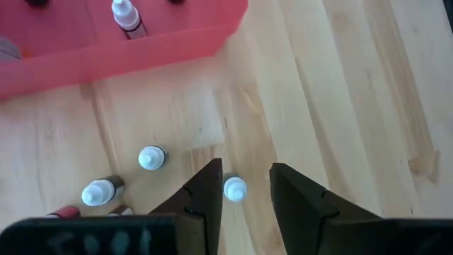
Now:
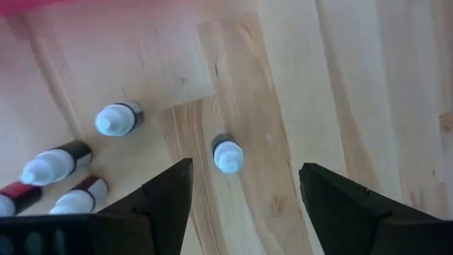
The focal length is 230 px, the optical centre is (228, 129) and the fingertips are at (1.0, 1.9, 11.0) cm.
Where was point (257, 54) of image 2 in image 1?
[256, 111]
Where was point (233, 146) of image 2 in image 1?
[238, 180]
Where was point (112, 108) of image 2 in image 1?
[150, 148]
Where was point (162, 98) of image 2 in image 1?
[183, 143]
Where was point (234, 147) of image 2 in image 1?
[239, 181]
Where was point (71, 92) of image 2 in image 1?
[116, 137]
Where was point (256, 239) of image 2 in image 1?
out of view
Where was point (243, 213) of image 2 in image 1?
[246, 241]
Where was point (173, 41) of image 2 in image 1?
[194, 101]
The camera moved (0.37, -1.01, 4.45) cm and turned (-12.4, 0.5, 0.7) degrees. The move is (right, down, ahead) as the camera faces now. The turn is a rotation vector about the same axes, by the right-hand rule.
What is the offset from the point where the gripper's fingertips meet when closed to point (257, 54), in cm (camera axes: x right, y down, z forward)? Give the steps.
Same point in image 1: (256, 111)
Lens distortion: small
With the camera's turn undone = (256, 111) rotated by (12.4, -0.5, -0.7) degrees = (255, 59)
Parallax in y = 59 - 54 = 5 px, too small to triangulate
Depth by eye ≈ 16.3 cm
Right of the camera = (x - centre x) × depth / focal length = (257 - 228) × 16.3 / 230 = 2.1 cm
Down from the camera = (y - centre y) × depth / focal length = (54 - 129) × 16.3 / 230 = -5.3 cm
From the fingertips = (right, down, depth) - fingertips = (2.1, -5.3, 16.3) - (1.0, 1.9, 11.0) = (1.1, -7.2, 5.3) cm
Would closing now pinch that exact spot? no
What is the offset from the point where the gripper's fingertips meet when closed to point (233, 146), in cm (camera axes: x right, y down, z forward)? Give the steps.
Same point in image 1: (238, 180)
Lens distortion: small
With the camera's turn undone = (238, 180) rotated by (12.4, -0.5, -0.7) degrees = (236, 129)
Parallax in y = 129 - 146 = -17 px
Pixels from centre = 129 - 129 = 0 px
Depth = (focal length × move down - pixels from centre × move ahead) / parallax = (230 × (-1.01) - 0 × 4.45) / (-17) = (-232.3 - 0) / (-17) = -232.3 / (-17) = 13.7 cm
Right of the camera = (x - centre x) × depth / focal length = (233 - 228) × 13.7 / 230 = 0.3 cm
Down from the camera = (y - centre y) × depth / focal length = (146 - 129) × 13.7 / 230 = 1.0 cm
From the fingertips = (right, down, depth) - fingertips = (0.3, 1.0, 13.7) - (1.0, 1.9, 11.0) = (-0.7, -0.9, 2.7) cm
Would closing now pinch that exact spot? no
